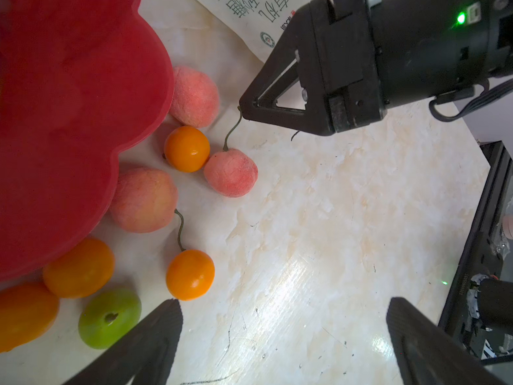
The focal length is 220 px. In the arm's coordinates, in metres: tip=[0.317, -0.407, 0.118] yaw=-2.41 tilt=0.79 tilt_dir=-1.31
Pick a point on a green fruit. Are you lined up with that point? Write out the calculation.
Green fruit: pixel (109, 318)
Spot straight below the gripper: (228, 277)
Gap right in the image ≈ -0.074 m
Gap up in the image ≈ -0.011 m
Image right, in the arm's axes = (cos(yaw), sin(yaw)) = (cos(-2.41), sin(-2.41)) = (-0.744, -0.668)
Image up, in the arm's axes = (-sin(yaw), cos(yaw)) = (0.668, -0.744)
Move = gap right × image right + gap up × image up = -0.074 × (-0.744, -0.668) + (-0.011) × (0.668, -0.744) = (0.048, 0.058) m
New position = tip + move = (0.317, -0.407) + (0.048, 0.058) = (0.365, -0.349) m
Length of the move = √(0.048² + 0.058²) = 0.075 m
Lined up (within 0.02 m)? 0.075 ≥ 0.02, so no
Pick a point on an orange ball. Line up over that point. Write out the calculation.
Orange ball: pixel (190, 273)
Spot straight below the gripper: (228, 277)
Gap right in the image ≈ -0.033 m
Gap up in the image ≈ 0.008 m
Image right, in the arm's axes = (cos(yaw), sin(yaw)) = (cos(-2.41), sin(-2.41)) = (-0.744, -0.668)
Image up, in the arm's axes = (-sin(yaw), cos(yaw)) = (0.668, -0.744)
Move = gap right × image right + gap up × image up = -0.033 × (-0.744, -0.668) + 0.008 × (0.668, -0.744) = (0.030, 0.016) m
New position = tip + move = (0.317, -0.407) + (0.030, 0.016) = (0.347, -0.391) m
Length of the move = √(0.030² + 0.016²) = 0.034 m
Lined up before the move (within 0.02 m)? 0.034 ≥ 0.02, so no
